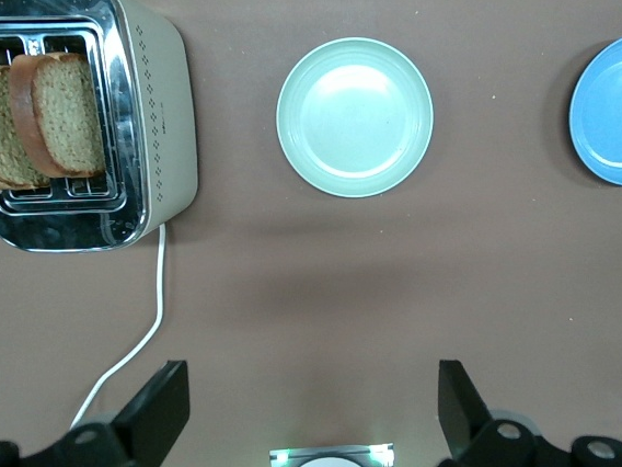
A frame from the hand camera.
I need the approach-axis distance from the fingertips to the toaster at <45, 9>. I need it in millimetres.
208
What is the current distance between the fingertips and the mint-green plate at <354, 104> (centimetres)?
43.7
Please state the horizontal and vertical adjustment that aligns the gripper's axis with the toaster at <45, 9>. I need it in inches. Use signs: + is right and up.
(-9.4, 8.3)
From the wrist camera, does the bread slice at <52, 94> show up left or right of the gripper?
left
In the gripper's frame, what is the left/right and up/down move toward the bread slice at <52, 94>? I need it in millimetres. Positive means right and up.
(-229, 139)
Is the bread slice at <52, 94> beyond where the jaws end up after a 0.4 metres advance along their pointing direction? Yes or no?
no
